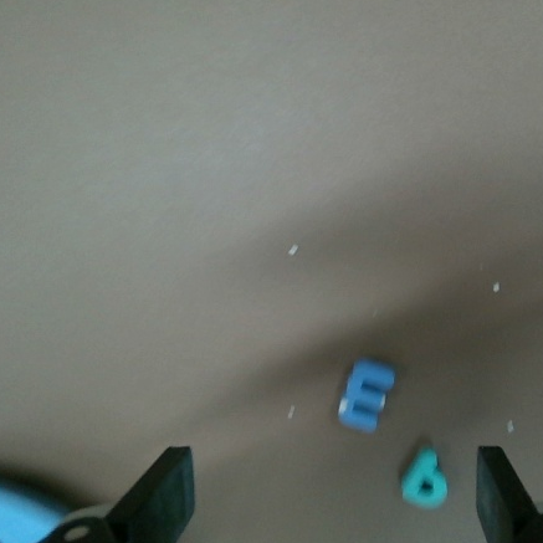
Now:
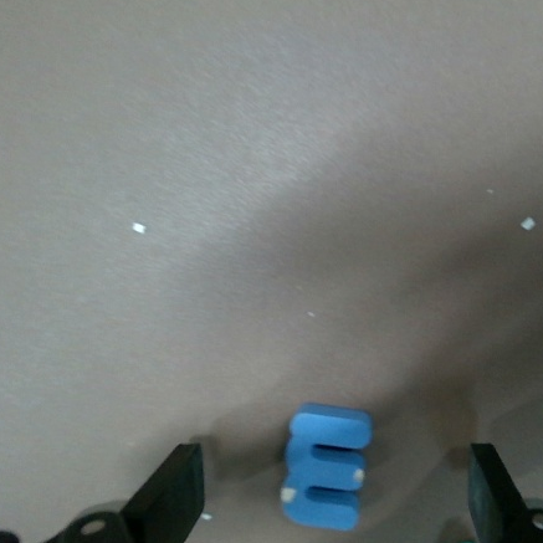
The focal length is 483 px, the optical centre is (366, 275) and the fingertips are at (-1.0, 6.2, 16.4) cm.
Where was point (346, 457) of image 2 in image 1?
[377, 393]
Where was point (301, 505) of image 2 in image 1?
[347, 415]
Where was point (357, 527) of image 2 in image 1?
[374, 432]
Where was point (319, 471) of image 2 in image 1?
[362, 398]
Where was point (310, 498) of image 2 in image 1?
[354, 412]
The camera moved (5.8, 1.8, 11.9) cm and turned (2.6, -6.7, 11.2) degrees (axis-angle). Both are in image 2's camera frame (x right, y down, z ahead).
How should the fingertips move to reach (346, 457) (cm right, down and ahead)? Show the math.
Match in image 1: (377, 393)
Lens distortion: small
Corrected for the turn = (377, 393) rotated by (-2.6, 6.7, -11.2) degrees = (460, 408)
Parallax in x = 460 − 346 = 114 px
Pixels from centre = 460 − 366 = 94 px
Depth = (focal length × move right − pixels from centre × move ahead) ÷ parallax = (483 × 5.8 − 94 × 11.9) ÷ 114 = (2801.4 − 1118.6) ÷ 114 = 1682.8 ÷ 114 = 14.8 cm
Right of the camera = (x − centre x) × depth ÷ focal length = (346 − 366) × 14.8 ÷ 483 = -0.6 cm
Down from the camera = (y − centre y) × depth ÷ focal length = (457 − 275) × 14.8 ÷ 483 = 5.6 cm
Offset = (right, down, depth) − fingertips = (-0.6, 5.6, 14.8) − (-1.0, 6.2, 16.4) = (0.4, -0.6, -1.6) cm
Between the fingers? yes
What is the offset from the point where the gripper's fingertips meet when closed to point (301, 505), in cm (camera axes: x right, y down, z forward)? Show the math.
Match in image 1: (347, 415)
Lens distortion: small
Corrected for the turn = (347, 415) rotated by (-2.6, 6.7, -11.2) degrees = (434, 435)
Parallax in x = 434 − 301 = 133 px
Pixels from centre = 434 − 366 = 68 px
Depth = (focal length × move right − pixels from centre × move ahead) ÷ parallax = (483 × 5.8 − 68 × 11.9) ÷ 133 = (2801.4 − 809.2) ÷ 133 = 1992.2 ÷ 133 = 15.0 cm
Right of the camera = (x − centre x) × depth ÷ focal length = (301 − 366) × 15.0 ÷ 483 = -2.0 cm
Down from the camera = (y − centre y) × depth ÷ focal length = (505 − 275) × 15.0 ÷ 483 = 7.1 cm
Offset = (right, down, depth) − fingertips = (-2.0, 7.1, 15.0) − (-1.0, 6.2, 16.4) = (-1.0, 0.9, -1.4) cm
Between the fingers? yes
